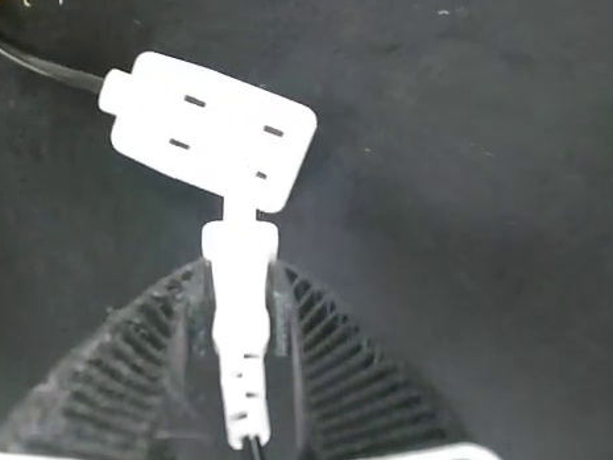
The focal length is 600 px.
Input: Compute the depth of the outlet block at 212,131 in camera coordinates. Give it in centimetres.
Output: Roughly 15.0 cm from the viewpoint.
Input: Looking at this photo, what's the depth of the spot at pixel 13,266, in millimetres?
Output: Roughly 182 mm.
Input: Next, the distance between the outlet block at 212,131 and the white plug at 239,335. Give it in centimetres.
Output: Best guess: 5.6 cm.
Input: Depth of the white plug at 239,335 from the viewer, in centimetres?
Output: Depth: 12.2 cm.
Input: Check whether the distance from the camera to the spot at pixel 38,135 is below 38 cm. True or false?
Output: True.
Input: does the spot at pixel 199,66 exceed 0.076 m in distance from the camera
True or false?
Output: True.
